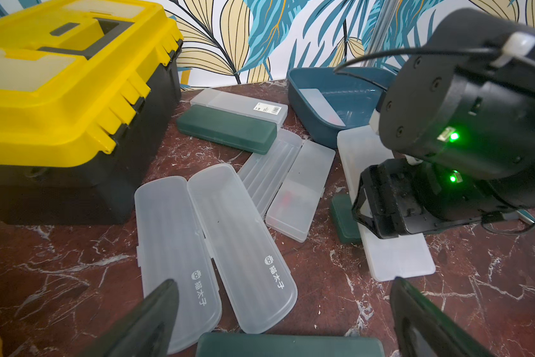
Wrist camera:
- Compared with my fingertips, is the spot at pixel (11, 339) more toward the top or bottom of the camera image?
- bottom
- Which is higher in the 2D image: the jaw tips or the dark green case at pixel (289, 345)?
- the jaw tips
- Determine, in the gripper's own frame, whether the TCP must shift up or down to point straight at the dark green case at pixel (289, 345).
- down
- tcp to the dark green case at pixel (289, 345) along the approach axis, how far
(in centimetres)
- approx. 5.8 centimetres
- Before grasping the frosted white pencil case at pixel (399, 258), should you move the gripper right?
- yep
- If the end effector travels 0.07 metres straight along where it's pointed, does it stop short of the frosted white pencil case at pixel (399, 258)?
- yep
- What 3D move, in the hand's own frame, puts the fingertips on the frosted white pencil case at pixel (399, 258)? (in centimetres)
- right: 12.0 centimetres, then down: 9.4 centimetres, then forward: 9.4 centimetres
